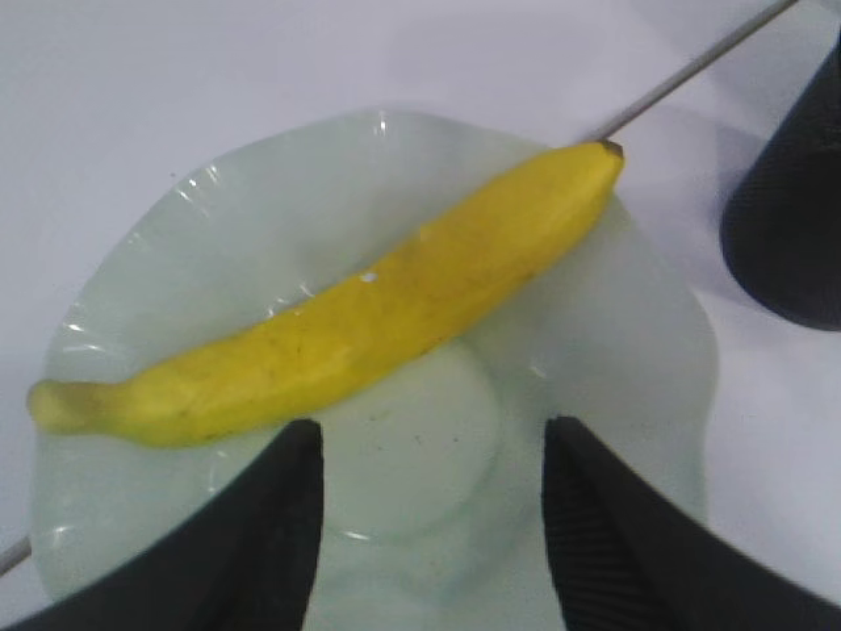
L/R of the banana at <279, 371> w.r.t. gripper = left
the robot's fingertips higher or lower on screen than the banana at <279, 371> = lower
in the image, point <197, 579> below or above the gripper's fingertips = below
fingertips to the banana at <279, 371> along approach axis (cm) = 8.4
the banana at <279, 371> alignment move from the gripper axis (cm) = left: 4.9, down: 2.5
